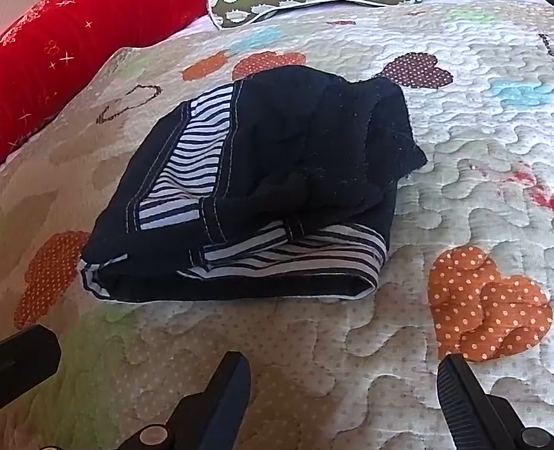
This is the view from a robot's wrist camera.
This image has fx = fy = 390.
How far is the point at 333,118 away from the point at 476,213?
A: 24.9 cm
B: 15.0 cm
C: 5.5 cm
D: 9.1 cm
D: 9.1 cm
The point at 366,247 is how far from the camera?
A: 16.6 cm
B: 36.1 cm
A: 16.6 cm
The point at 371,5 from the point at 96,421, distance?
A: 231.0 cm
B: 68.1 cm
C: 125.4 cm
B: 68.1 cm
